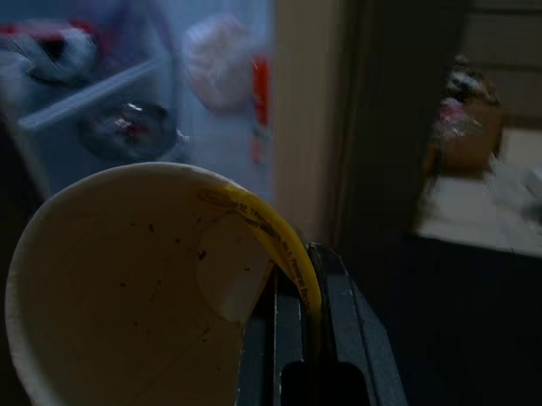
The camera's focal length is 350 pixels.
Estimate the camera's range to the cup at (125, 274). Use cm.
11.8
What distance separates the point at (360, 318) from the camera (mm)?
71
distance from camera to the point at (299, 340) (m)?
0.070
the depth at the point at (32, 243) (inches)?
3.5
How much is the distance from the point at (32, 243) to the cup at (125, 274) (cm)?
3.4
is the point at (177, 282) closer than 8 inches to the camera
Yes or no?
yes
